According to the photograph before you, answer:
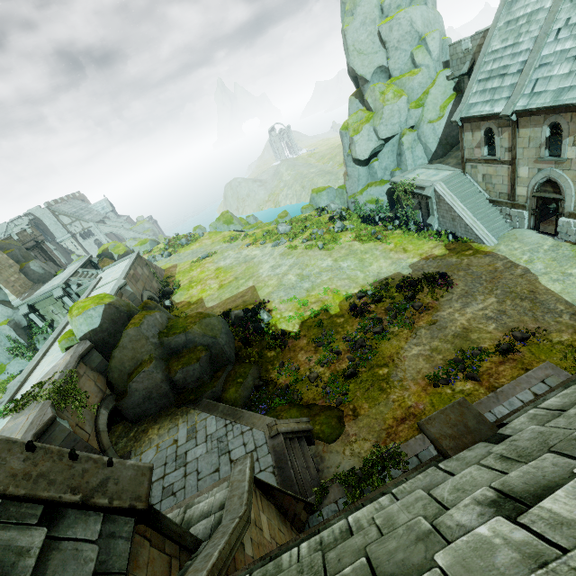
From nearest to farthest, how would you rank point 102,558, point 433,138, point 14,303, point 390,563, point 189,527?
point 390,563, point 102,558, point 189,527, point 433,138, point 14,303

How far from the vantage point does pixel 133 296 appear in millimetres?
25172

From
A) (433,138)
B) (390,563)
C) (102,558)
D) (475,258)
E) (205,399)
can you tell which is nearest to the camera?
(390,563)

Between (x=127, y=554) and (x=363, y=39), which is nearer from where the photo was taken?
(x=127, y=554)

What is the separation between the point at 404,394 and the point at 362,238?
49.8 ft

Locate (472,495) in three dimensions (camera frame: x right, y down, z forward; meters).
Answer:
(1.86, 2.08, 2.89)

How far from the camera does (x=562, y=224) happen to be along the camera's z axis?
16.8 metres

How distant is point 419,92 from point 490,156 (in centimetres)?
1031

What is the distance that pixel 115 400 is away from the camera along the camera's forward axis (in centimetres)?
1680

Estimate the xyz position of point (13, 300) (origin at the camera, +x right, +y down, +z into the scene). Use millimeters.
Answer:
(-26120, 1154, 27359)

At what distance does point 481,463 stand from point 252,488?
5822 mm

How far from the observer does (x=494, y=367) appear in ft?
41.5

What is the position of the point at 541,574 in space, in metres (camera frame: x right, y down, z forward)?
(1.57, 1.78, 1.79)

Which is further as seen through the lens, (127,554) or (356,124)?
(356,124)

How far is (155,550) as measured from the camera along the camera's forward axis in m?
4.94

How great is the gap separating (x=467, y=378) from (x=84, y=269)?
3562 centimetres

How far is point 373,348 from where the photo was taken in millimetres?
16234

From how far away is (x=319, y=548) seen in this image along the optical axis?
3.47 metres

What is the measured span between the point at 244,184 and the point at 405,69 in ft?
190

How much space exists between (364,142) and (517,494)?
97.2 ft

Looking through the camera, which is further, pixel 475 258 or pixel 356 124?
pixel 356 124

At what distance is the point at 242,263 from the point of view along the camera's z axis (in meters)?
30.8

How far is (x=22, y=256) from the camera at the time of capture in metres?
31.4
